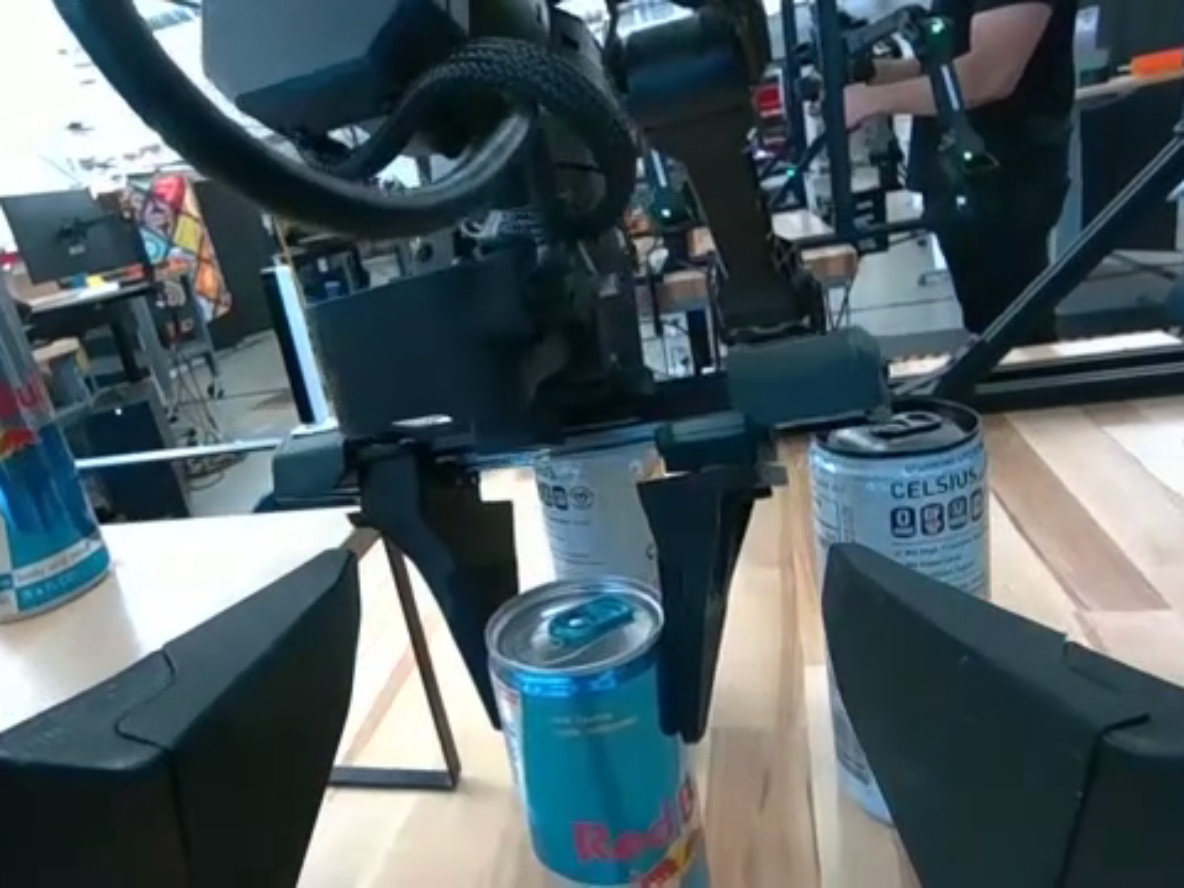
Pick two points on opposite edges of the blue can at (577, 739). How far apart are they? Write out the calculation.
Physical span ≈ 4.2 cm
Edge pixels: (510, 751), (661, 726)
Apparent span = √((661 − 510)² + (751 − 726)²) = 153 px
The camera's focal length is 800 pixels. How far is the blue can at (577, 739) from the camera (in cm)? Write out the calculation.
Depth = focal length × physical span / apparent span = 800 × 4.2 / 153 = 22.0 cm
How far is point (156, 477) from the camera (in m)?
3.529
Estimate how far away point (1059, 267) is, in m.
0.666
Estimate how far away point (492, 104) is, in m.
0.191
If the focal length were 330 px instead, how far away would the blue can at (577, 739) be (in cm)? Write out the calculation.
Depth = focal length × physical span / apparent span = 330 × 4.2 / 153 = 9.1 cm
